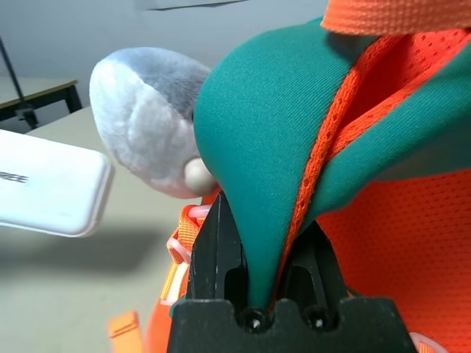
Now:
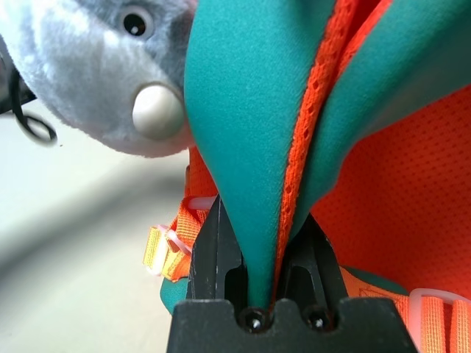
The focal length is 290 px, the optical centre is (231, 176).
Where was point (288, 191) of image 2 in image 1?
moved
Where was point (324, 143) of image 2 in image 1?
moved
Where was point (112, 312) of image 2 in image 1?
out of view
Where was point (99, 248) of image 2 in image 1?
out of view
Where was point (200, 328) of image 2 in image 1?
on the gripper
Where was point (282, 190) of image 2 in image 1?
moved
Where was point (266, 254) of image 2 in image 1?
moved
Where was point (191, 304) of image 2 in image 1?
on the gripper
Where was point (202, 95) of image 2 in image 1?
moved
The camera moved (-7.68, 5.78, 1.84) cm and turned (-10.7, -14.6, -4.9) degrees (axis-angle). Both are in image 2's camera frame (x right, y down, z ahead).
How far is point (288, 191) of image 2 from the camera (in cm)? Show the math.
Match in image 1: it moved, so can't triangulate
Depth ≈ 7.3 cm
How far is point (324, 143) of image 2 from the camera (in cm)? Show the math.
Match in image 1: it moved, so can't triangulate
Depth ≈ 6.8 cm
